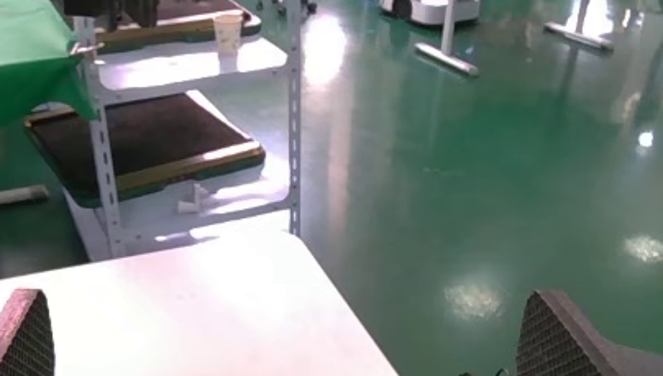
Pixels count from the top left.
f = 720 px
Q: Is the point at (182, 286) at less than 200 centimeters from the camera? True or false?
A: true
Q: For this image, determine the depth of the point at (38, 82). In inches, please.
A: 56.8 inches
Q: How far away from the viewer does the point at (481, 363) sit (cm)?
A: 186.3 centimeters
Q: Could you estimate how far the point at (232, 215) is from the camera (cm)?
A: 191.1 centimeters
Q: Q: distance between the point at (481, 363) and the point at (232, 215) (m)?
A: 0.753 meters
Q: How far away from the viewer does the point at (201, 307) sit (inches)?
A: 40.0 inches
